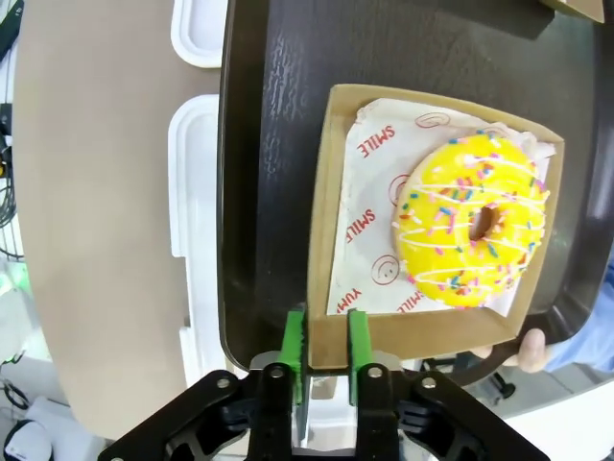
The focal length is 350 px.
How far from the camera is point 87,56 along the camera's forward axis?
0.320 metres

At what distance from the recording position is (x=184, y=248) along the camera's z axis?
15.09 inches

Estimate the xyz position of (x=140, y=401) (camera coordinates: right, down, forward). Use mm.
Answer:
(-274, 267, 483)

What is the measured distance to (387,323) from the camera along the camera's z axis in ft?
0.610

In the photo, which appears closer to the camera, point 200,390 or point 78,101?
point 200,390

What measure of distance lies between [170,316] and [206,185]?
0.188m

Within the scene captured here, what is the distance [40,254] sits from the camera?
0.390 meters

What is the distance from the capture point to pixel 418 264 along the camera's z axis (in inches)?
6.43

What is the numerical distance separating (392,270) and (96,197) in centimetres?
37.3

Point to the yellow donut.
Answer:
(470, 226)

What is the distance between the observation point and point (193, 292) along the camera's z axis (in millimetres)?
412

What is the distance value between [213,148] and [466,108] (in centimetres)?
28.6

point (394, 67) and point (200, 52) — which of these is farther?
point (200, 52)

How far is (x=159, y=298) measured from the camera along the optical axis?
426mm

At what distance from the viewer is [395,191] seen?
16.1 centimetres

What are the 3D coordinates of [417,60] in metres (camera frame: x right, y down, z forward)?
(0.059, -0.095, 0.162)

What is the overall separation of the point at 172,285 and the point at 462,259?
36.7 centimetres

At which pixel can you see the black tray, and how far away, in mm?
(270,144), 176 mm

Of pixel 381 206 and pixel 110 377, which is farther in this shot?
pixel 110 377
